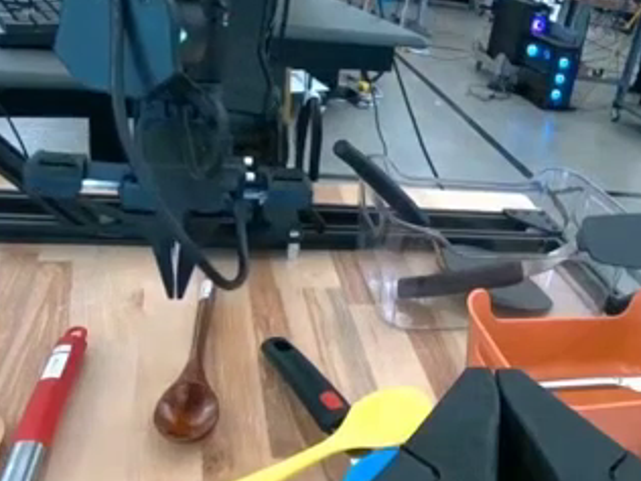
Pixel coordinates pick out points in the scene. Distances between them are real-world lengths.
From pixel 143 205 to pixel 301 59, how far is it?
651mm

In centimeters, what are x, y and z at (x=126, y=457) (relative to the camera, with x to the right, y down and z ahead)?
(-11.8, 13.6, 42.8)

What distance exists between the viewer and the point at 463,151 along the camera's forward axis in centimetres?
359.8

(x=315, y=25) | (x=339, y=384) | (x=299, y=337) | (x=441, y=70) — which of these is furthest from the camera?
(x=441, y=70)

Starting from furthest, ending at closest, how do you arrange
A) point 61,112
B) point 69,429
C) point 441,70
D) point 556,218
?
point 441,70 → point 61,112 → point 556,218 → point 69,429

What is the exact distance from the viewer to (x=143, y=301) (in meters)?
0.583

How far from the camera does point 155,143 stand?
1.306 ft

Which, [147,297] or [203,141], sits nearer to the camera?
[203,141]

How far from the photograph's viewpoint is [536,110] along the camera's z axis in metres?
4.652

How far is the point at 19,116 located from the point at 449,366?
64.4 cm

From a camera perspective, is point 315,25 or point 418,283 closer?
point 418,283

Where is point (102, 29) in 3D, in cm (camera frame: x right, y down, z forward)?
(-10.8, -10.7, 36.6)

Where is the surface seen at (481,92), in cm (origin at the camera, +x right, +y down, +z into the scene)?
(118.3, -108.2, 477.1)

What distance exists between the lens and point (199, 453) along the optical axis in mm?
433

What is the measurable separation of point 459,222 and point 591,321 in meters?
0.264

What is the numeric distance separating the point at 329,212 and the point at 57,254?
268 mm

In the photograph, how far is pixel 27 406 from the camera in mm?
439

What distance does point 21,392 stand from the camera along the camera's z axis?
1.547 ft

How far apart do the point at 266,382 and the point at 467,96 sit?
14.497ft

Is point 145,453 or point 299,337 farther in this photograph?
point 299,337

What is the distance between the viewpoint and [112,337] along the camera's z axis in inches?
21.11

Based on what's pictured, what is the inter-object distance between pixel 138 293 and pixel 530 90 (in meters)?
4.648

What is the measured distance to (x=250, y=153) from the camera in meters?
0.631
